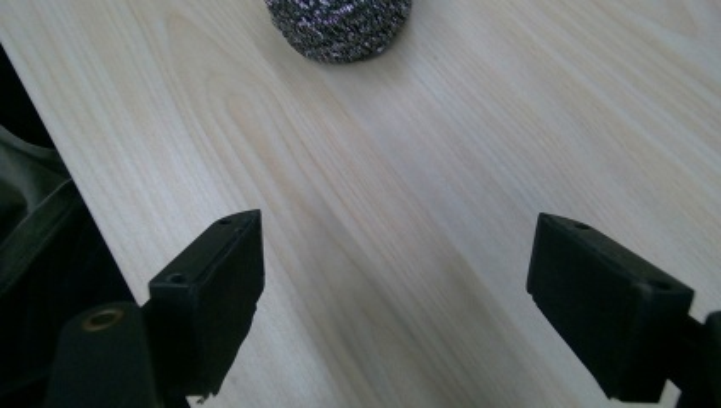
Depth to the scrubber near column 339, row 26, please. Use cm. No need to be exact.
Answer:
About 13cm
Depth to the surface at column 303, row 75, please. Use cm. No need to be exact.
Answer:
About 15cm
Depth to the surface at column 696, row 339, please. Use cm. No need to be exact.
Answer:
About 6cm
